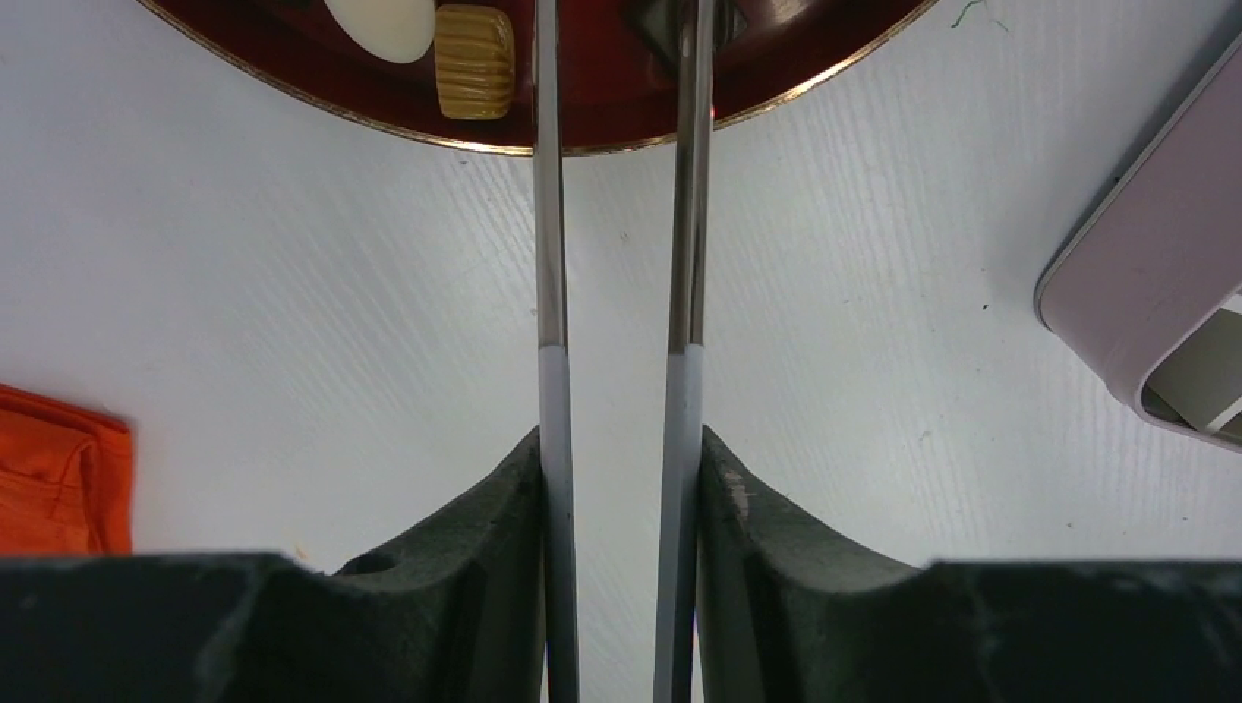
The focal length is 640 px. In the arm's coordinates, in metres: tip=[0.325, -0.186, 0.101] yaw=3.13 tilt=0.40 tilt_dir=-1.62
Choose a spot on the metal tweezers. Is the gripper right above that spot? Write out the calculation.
Metal tweezers: at (678, 438)
Spot straight below the gripper: (620, 290)
Gap right in the image ~ 0.010 m
Gap up in the image ~ 0.019 m, after correcting for the viewing angle (in raw pixels, the point is below the landing spot)
Image right, in the arm's axes = (cos(yaw), sin(yaw)) = (cos(3.13), sin(3.13)) = (-1.000, 0.012)
Image up, in the arm's axes = (-sin(yaw), cos(yaw)) = (-0.012, -1.000)
Move = gap right * image right + gap up * image up = 0.010 * (-1.000, 0.012) + 0.019 * (-0.012, -1.000) = (-0.010, -0.019) m
New position = tip + move = (0.325, -0.186) + (-0.010, -0.019) = (0.315, -0.205) m
Distance to move = sqrt((-0.010)**2 + (-0.019)**2) = 0.021 m
Lined up (within 0.02 m)? 0.021 >= 0.02, so no
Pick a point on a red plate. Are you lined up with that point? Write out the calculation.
Red plate: at (277, 37)
Spot straight below the gripper: (620, 290)
Gap right in the image ~ -0.094 m
Gap up in the image ~ 0.084 m
Image right, in the arm's axes = (cos(yaw), sin(yaw)) = (cos(3.13), sin(3.13)) = (-1.000, 0.012)
Image up, in the arm's axes = (-sin(yaw), cos(yaw)) = (-0.012, -1.000)
Move = gap right * image right + gap up * image up = -0.094 * (-1.000, 0.012) + 0.084 * (-0.012, -1.000) = (0.093, -0.085) m
New position = tip + move = (0.325, -0.186) + (0.093, -0.085) = (0.418, -0.271) m
Distance to move = sqrt(0.093**2 + (-0.085)**2) = 0.126 m
Lined up (within 0.02 m)? 0.126 >= 0.02, so no
